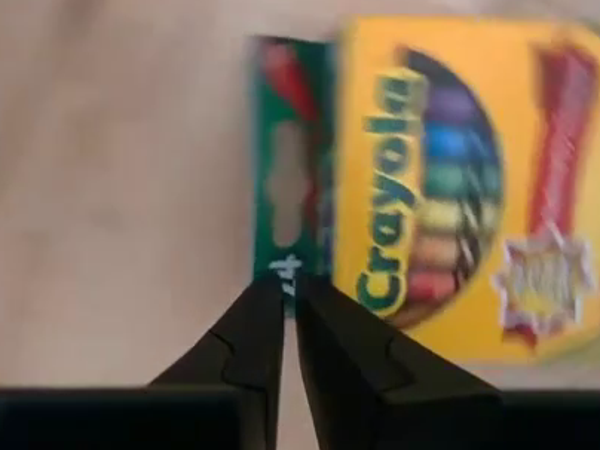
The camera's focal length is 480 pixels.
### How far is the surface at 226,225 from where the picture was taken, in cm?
The camera is 12.5 centimeters from the surface at 226,225.

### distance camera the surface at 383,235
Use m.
0.115 meters or so.

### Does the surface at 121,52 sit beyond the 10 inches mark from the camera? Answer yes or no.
No

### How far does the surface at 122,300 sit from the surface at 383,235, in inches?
Roughly 2.8 inches.

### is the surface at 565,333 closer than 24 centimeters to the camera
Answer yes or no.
Yes

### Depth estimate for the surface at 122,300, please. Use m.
The camera is 0.125 meters from the surface at 122,300.

